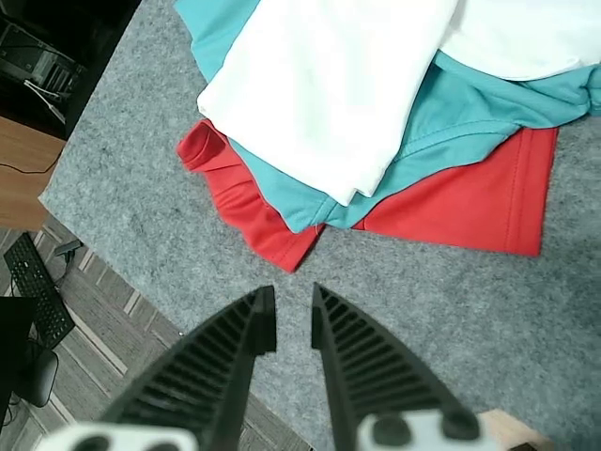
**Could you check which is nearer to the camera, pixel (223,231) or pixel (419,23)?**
In the depth comparison of pixel (223,231) and pixel (419,23), the closer one is pixel (419,23).

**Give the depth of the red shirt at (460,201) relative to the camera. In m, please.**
The picture puts the red shirt at (460,201) at a depth of 0.268 m.

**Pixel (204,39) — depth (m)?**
In camera coordinates, pixel (204,39) has a depth of 0.330 m.

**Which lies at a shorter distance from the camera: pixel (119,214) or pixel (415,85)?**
From the camera's viewpoint, the closer of pixel (119,214) and pixel (415,85) is pixel (415,85).

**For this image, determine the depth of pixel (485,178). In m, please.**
From the viewpoint of this photo, pixel (485,178) is 0.264 m away.

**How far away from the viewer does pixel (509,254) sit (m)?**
Pixel (509,254) sits 0.255 m from the camera.

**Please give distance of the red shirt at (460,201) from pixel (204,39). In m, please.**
The Euclidean distance from the red shirt at (460,201) to pixel (204,39) measures 0.227 m.

